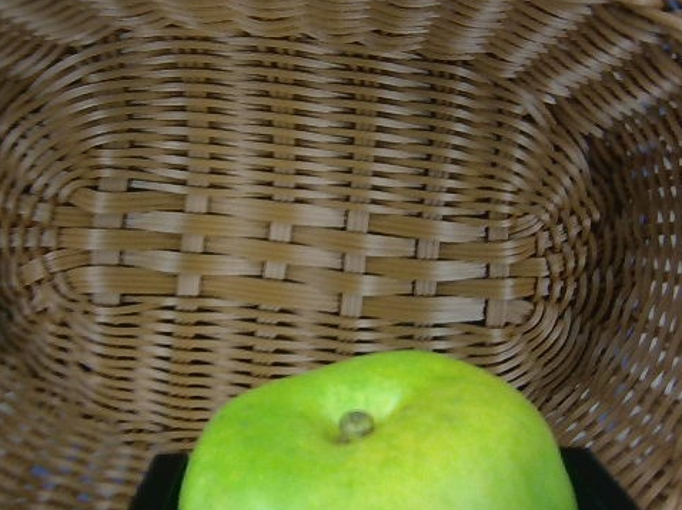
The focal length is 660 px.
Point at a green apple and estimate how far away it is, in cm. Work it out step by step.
Position in the image: (404, 462)
Edge pixels: (190, 462), (561, 462)
Size in pixels = 561 − 190 = 371 px
Actual size ≈ 7.7 cm
Depth = focal length × actual size ÷ size in pixels = 660 × 7.7 ÷ 371 = 13.7 cm
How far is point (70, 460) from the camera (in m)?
0.258
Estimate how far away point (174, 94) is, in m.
0.262
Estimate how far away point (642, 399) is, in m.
0.274
